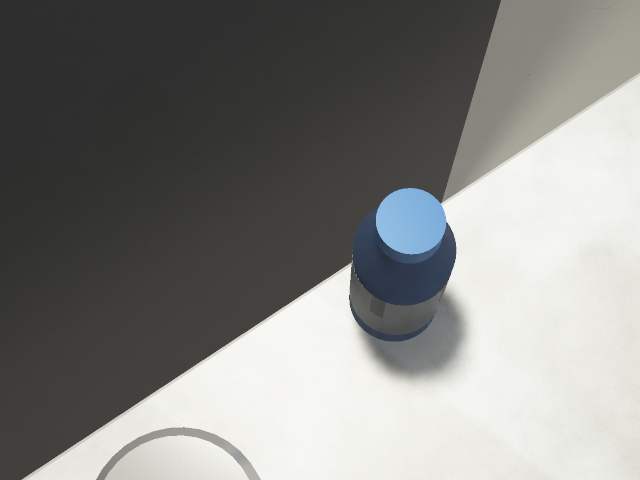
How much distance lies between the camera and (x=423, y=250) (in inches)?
17.32

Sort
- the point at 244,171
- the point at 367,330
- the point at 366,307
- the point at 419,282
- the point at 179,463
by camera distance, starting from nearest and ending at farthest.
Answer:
1. the point at 179,463
2. the point at 419,282
3. the point at 366,307
4. the point at 367,330
5. the point at 244,171

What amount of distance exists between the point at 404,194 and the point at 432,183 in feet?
2.305

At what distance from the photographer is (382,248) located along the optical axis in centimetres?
45.0

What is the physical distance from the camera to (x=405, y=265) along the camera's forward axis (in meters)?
0.456

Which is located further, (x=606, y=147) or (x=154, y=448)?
(x=606, y=147)

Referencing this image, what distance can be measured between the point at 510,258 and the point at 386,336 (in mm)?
83

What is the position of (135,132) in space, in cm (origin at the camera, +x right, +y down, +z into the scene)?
(-11.3, -6.6, 64.0)

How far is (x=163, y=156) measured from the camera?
0.690m

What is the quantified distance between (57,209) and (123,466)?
278 millimetres

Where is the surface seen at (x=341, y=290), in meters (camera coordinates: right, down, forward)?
(0.012, 0.027, 0.561)

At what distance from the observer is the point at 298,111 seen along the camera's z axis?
2.501ft

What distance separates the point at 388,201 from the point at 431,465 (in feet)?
0.517

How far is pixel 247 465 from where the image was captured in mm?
425

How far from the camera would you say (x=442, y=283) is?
0.474 meters

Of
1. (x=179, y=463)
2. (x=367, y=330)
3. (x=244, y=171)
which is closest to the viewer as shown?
(x=179, y=463)

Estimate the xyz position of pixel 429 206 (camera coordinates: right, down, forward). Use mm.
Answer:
(47, -14, 446)

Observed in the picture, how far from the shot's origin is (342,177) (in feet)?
3.100

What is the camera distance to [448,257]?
0.469 meters

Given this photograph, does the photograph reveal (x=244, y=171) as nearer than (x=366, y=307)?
No

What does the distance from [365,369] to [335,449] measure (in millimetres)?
44
